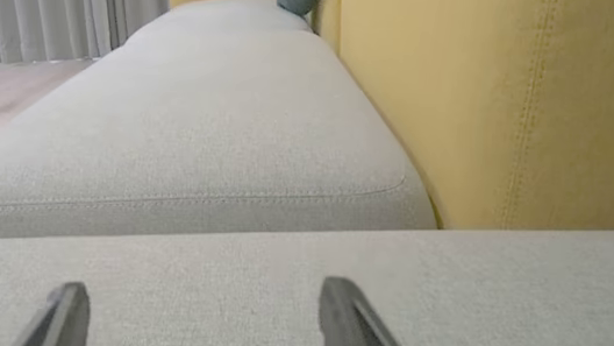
From the viewpoint of this photo, pixel (208, 19) is 1777 millimetres away.
The range from the camera to pixel (2, 113) is 2299 millimetres.
The range from the camera to pixel (318, 139) is 651 millimetres.
Of pixel (230, 55) and pixel (102, 181), the one sitting further away is pixel (230, 55).
